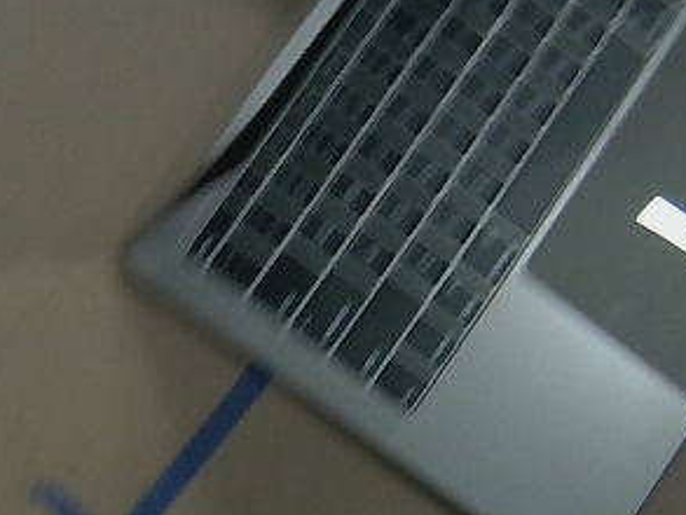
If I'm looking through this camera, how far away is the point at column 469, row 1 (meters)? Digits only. 0.428
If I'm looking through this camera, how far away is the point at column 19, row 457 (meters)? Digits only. 0.372
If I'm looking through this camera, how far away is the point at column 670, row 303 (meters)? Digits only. 0.437
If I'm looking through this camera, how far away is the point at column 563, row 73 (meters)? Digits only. 0.435
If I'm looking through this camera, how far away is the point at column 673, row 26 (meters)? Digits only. 0.450
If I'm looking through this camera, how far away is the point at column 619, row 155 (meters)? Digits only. 0.438
